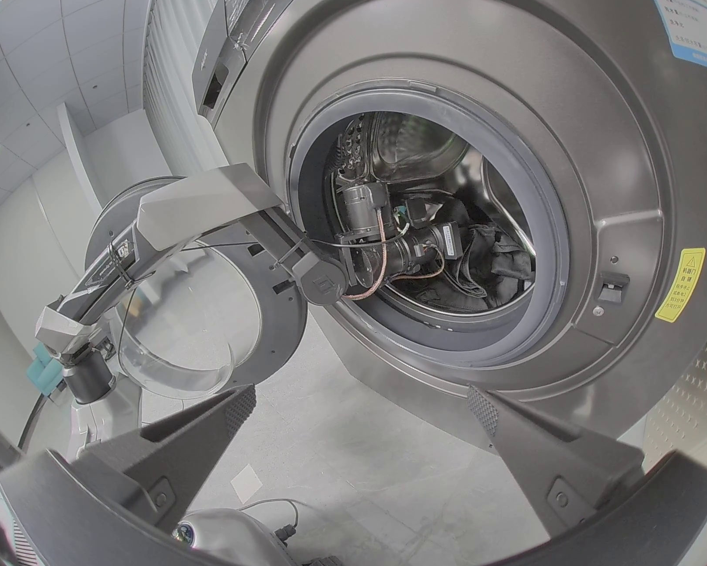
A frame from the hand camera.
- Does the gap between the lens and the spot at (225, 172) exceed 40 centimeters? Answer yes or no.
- No.
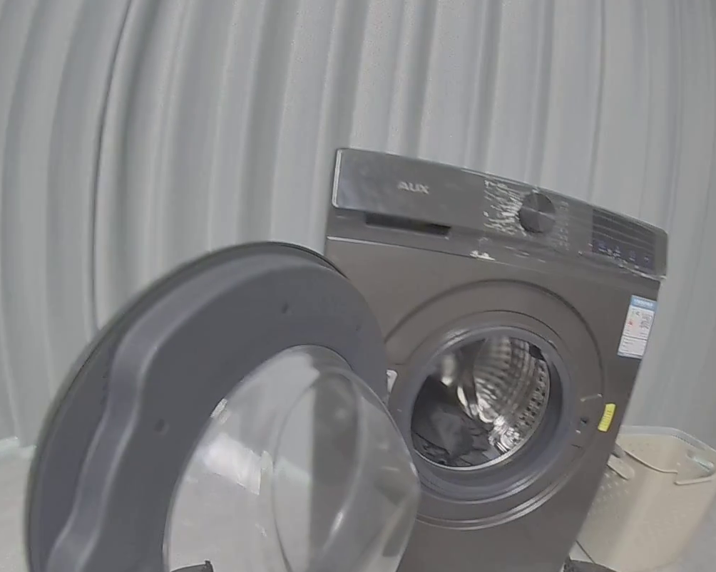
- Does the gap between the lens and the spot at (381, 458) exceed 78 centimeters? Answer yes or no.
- No.
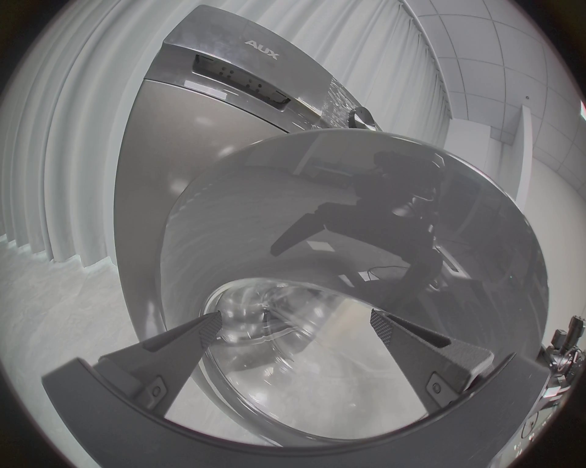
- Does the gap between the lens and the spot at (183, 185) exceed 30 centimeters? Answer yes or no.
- No.
